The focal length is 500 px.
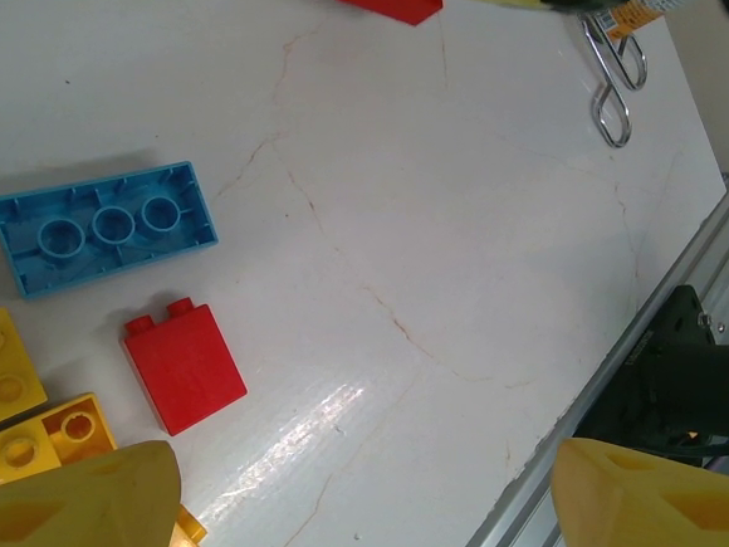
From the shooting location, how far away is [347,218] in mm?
241

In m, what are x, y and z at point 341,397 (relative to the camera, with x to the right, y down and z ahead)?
(-0.011, 0.058, 0.227)

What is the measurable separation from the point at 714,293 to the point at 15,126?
1.777ft

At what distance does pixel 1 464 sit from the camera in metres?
0.139

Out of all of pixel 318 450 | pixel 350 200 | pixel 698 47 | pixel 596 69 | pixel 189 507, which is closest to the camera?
pixel 189 507

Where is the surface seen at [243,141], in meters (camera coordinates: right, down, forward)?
(-0.053, -0.058, 0.216)

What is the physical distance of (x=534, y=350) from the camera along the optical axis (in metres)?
0.309

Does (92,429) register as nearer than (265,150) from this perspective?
Yes

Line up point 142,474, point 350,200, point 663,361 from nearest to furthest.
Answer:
point 142,474, point 350,200, point 663,361

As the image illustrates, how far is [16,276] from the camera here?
143 mm

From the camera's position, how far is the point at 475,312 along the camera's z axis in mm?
283

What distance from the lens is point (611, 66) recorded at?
0.398m

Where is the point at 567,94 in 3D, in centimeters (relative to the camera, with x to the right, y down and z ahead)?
(14.7, -13.0, 36.2)

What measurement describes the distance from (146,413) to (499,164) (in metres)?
0.241

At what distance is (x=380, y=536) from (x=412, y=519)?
0.020 metres

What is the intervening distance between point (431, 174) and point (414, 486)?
0.540 feet

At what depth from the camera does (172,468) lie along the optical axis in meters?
0.092

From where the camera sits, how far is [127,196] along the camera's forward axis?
171 mm

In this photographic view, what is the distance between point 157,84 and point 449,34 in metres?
0.181

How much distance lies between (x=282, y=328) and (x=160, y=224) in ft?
0.225

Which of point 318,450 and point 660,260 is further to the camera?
point 660,260

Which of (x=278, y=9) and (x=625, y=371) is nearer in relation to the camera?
(x=278, y=9)

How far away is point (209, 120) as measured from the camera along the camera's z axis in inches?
8.20
